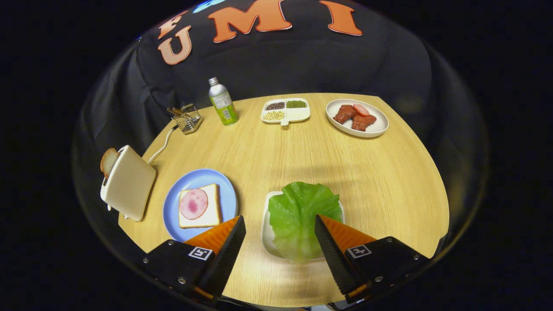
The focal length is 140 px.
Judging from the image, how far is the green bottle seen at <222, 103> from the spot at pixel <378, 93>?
~71.5 cm
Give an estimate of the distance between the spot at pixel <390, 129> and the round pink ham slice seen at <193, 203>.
~58.4 cm
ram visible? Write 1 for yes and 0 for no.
0
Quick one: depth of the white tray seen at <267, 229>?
~21.5 cm
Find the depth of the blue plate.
~30.7 cm
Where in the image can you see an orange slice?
can't see any orange slice
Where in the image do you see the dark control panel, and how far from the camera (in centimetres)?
not visible
